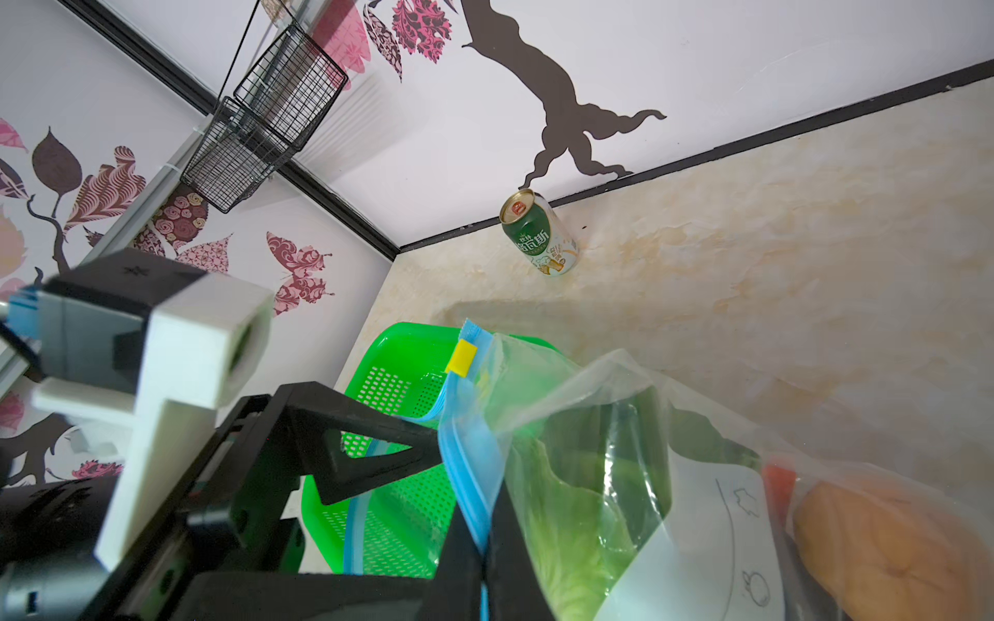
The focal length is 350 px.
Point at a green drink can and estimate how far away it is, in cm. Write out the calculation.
Pixel: (533, 227)
Edge pixels: (509, 197), (570, 268)
Apparent size = √((570 - 509)² + (268 - 197)²) = 94 px
Actual size ≈ 12.2 cm
Distance = focal length · actual size / apparent size = 350 · 12.2 / 94 = 45.4 cm
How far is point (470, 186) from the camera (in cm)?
68.4
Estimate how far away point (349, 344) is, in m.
0.876
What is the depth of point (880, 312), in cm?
26.4
